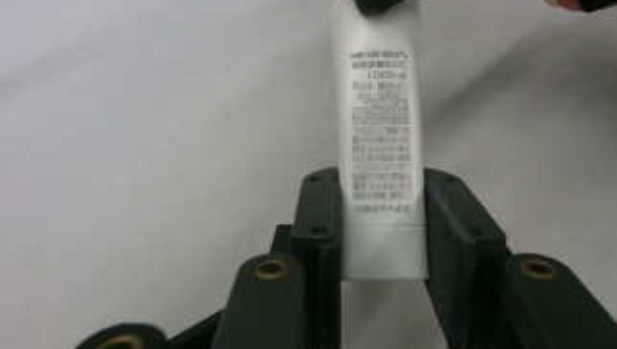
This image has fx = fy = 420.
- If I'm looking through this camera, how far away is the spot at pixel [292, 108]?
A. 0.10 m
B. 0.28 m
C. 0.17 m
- C
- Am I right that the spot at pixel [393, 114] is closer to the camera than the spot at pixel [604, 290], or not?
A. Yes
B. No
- A
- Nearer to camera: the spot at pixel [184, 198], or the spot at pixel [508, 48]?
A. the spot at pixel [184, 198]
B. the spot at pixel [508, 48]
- A
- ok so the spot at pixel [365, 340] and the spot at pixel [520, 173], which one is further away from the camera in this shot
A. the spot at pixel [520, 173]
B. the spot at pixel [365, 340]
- A
